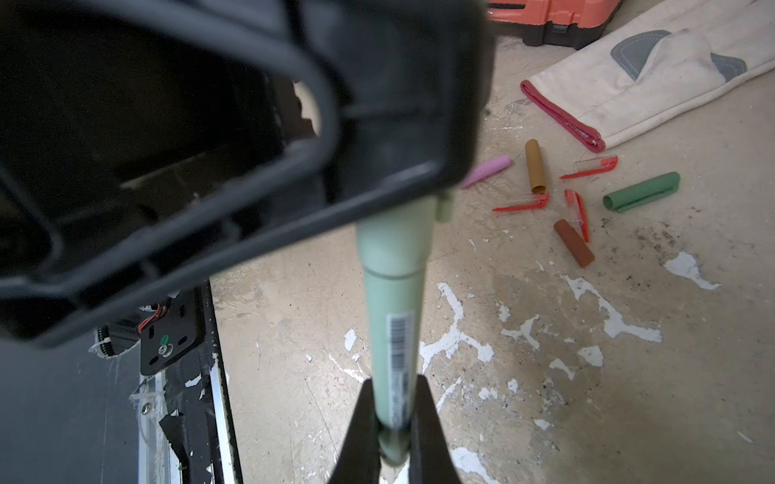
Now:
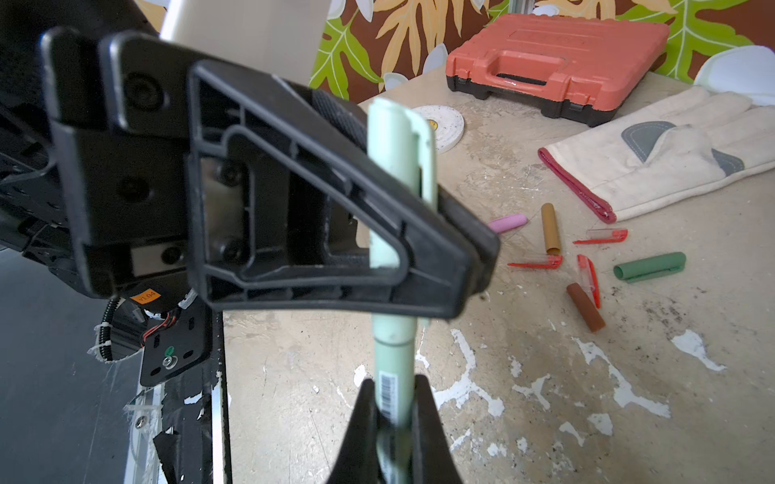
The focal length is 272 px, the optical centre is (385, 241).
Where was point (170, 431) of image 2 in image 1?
[175, 413]
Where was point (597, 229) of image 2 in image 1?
[585, 160]
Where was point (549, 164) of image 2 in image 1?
[533, 97]
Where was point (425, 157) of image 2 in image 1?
moved
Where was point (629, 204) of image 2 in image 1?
[619, 128]
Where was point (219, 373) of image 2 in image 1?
[215, 354]
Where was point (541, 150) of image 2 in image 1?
[524, 83]
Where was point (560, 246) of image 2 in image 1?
[547, 183]
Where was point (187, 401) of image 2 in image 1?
[187, 384]
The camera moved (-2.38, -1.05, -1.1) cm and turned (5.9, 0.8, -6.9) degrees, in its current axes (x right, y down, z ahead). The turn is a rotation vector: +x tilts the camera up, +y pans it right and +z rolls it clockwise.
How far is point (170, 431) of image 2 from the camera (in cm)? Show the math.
In image 1: (175, 413)
Lens distortion: small, but non-square pixels can throw off triangulation
Depth by eye: about 25.7 cm
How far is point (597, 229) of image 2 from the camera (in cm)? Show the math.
In image 1: (585, 160)
Lens distortion: small
Without the rotation = (585, 160) rotated by (-5.9, -0.8, 6.9) degrees = (582, 214)
Disparity in x = 582 - 597 = -15 px
Pixels from centre = 582 - 385 = 197 px
Depth = (focal length * move right - pixels from centre * move ahead) / disparity = (272 * (-2.38) - 197 * (-1.1)) / (-15) = (-647.36 - (-216.7)) / (-15) = -430.66 / (-15) = 28.7 cm
